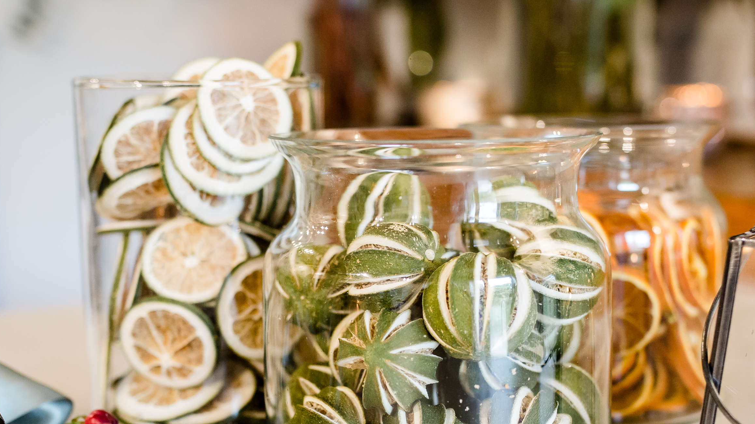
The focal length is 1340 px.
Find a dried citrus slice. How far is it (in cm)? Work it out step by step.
Location: (205, 168)
Endpoints: (169, 135), (260, 187)
Size in the image = √((260 - 169)² + (187 - 135)²) = 105 px
Real size ≈ 4.9 cm
Depth = focal length × real size / size in the image = 1340 × 4.9 / 105 = 62.5 cm
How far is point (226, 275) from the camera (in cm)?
64.4
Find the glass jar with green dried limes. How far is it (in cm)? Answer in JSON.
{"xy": [435, 329], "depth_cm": 53.2}
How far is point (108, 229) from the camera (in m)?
0.66
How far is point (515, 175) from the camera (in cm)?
56.5
